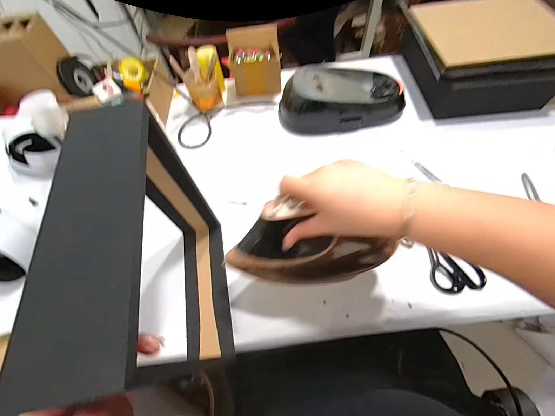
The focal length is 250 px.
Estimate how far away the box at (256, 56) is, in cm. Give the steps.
Edges: (253, 25), (253, 96)
True span ≈ 18.7 cm
Apparent span = 96 - 25 = 71 px
Depth = focal length * true span / apparent span = 250 * 18.7 / 71 = 65.8 cm
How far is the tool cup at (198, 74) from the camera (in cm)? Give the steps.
Edges: (189, 47), (216, 107)
True span ≈ 16.9 cm
Apparent span = sqrt((216 - 189)^2 + (107 - 47)^2) = 66 px
Depth = focal length * true span / apparent span = 250 * 16.9 / 66 = 64.0 cm
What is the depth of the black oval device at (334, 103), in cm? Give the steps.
Edges: (279, 102), (405, 102)
True span ≈ 30.7 cm
Apparent span = 405 - 279 = 126 px
Depth = focal length * true span / apparent span = 250 * 30.7 / 126 = 60.9 cm
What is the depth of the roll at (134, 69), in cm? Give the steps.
Edges: (119, 69), (146, 69)
True span ≈ 6.7 cm
Apparent span = 146 - 119 = 27 px
Depth = focal length * true span / apparent span = 250 * 6.7 / 27 = 62.0 cm
